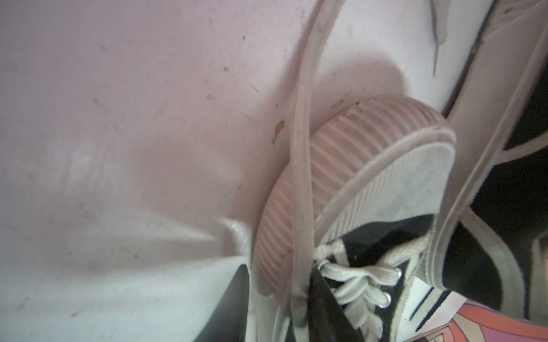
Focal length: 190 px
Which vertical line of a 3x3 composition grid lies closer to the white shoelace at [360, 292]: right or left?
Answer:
right
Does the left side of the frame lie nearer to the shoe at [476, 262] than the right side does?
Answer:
no
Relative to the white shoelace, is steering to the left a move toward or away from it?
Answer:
away from
